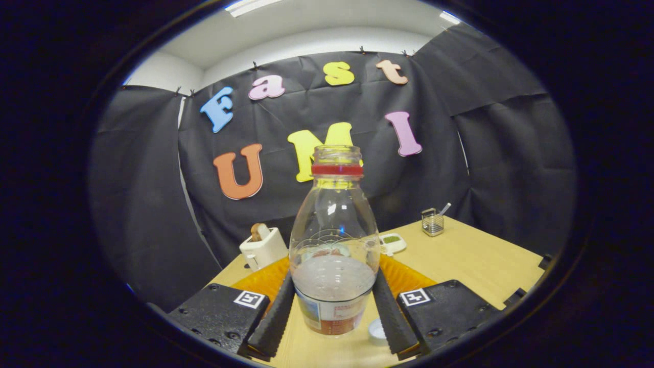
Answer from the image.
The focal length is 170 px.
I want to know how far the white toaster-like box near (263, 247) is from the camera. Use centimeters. 52.9
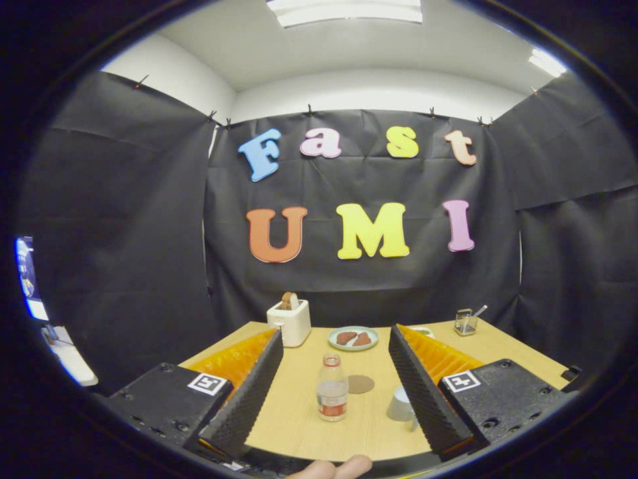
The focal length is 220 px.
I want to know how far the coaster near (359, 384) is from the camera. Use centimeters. 42.5
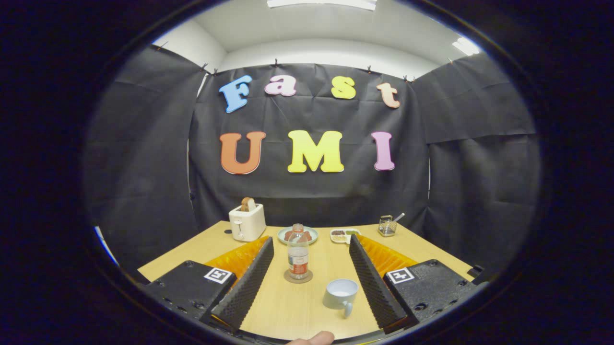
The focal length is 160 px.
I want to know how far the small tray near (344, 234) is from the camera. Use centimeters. 72.7
